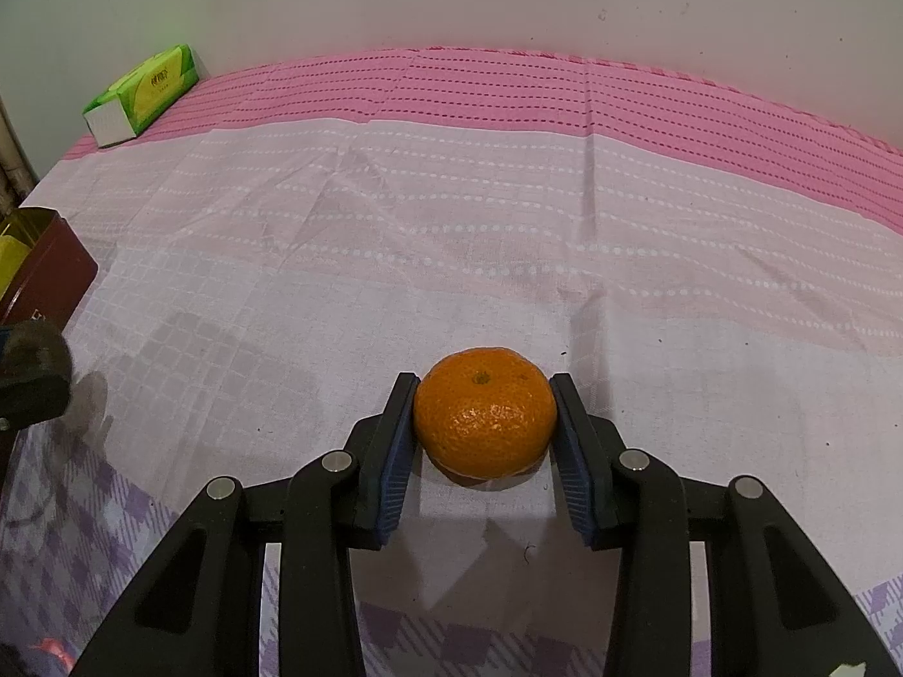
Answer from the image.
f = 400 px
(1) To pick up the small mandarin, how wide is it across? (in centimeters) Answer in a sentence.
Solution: I'd estimate 3.6 centimetres.
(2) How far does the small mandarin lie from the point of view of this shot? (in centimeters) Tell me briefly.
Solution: Roughly 9.0 centimetres from the viewpoint.
